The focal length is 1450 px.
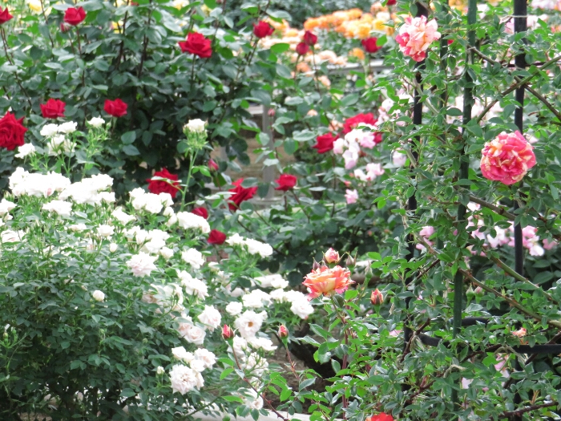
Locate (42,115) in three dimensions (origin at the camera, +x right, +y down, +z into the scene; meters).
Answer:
(-0.97, -0.38, 5.87)

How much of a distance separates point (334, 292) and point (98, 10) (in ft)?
12.3

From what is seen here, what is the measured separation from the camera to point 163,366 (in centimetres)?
377

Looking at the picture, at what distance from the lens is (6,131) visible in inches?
191

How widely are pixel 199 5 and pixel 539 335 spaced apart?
13.2 ft

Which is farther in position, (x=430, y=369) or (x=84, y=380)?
(x=84, y=380)

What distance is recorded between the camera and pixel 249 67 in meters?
6.23

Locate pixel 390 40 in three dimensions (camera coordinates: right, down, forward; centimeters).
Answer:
(49, -76, 646)

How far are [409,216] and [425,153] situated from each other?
36 cm

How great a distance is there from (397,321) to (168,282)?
5.16ft

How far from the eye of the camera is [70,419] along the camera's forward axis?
12.1 feet

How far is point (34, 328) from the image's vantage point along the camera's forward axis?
3551 millimetres

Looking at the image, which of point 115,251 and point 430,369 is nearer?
point 430,369

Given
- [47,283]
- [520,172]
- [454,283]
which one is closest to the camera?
[520,172]

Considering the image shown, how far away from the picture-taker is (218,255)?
16.7 ft

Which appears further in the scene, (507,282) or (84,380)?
(84,380)

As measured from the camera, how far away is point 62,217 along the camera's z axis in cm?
370

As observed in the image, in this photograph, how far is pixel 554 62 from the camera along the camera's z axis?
2.22m

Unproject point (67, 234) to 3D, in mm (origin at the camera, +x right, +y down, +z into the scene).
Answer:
(-568, 64, 3863)

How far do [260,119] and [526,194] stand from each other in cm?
1063

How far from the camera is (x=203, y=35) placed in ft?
18.8

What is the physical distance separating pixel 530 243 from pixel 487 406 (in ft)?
6.66

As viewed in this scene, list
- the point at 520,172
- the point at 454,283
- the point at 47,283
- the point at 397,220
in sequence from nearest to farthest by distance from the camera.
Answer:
the point at 520,172, the point at 454,283, the point at 47,283, the point at 397,220
